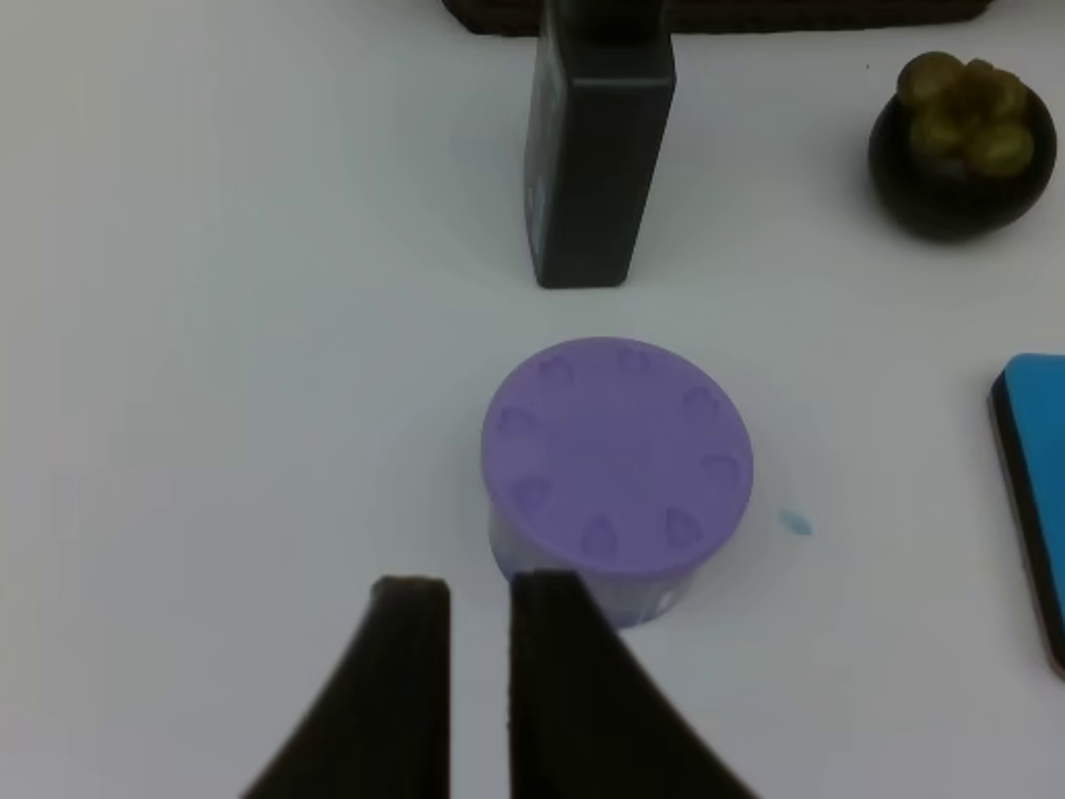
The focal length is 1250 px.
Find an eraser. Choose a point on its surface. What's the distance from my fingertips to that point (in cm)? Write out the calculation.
Where the fingertips would meet: pixel (481, 616), depth ≈ 12.4 cm
Eraser: pixel (1051, 502), depth ≈ 39.0 cm
Ahead = object depth - fingertip depth = 39.0 - 12.4 = 26.6 cm
Right of the fingertips ≈ 18.3 cm
Down from the fingertips ≈ 2.9 cm
Distance = √(ahead² + right² + down²) = √(26.6² + 18.3² + 2.9²) = 32.4 cm
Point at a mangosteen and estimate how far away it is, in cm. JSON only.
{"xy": [960, 147], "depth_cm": 42.8}
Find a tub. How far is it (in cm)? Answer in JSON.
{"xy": [620, 459], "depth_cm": 34.9}
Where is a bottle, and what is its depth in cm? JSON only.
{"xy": [601, 139], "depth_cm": 38.4}
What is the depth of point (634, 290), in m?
0.45
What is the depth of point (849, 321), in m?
0.45
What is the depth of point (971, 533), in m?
0.40
